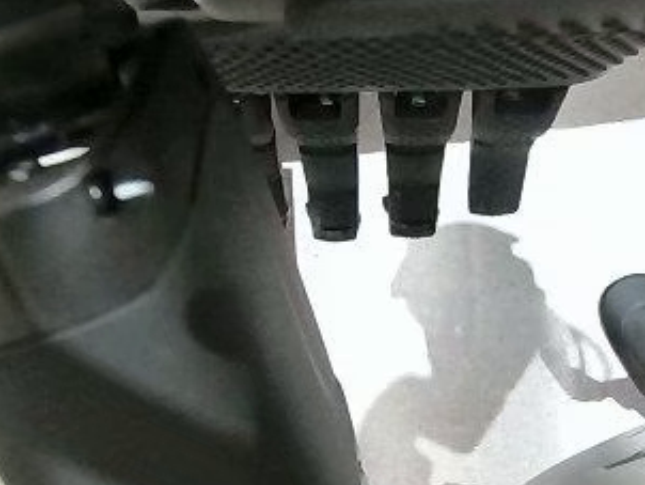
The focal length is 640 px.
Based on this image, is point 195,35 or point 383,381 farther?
point 383,381

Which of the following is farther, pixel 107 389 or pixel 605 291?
pixel 605 291

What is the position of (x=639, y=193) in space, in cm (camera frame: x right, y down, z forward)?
(29.2, -4.4, 59.5)

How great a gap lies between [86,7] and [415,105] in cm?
9.2

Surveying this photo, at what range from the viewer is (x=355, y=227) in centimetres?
17.1

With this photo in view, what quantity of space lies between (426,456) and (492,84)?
0.598 metres

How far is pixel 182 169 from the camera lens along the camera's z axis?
54mm

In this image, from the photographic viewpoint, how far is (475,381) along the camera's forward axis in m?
0.623

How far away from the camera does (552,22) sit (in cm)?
6.4

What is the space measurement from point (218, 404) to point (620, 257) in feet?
2.000

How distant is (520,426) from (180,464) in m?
0.607

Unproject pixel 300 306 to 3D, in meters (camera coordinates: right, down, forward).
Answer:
(-0.002, 0.007, 0.064)

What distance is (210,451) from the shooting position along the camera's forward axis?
0.188 ft

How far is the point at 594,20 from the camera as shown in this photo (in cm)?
6.4

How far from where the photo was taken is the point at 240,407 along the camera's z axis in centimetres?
5.7

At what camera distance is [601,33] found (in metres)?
0.068

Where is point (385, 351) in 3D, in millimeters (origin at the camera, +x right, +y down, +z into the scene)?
(66, 113, 656)

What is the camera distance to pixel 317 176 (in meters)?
0.156

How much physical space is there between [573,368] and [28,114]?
617mm

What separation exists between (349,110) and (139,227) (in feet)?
0.295
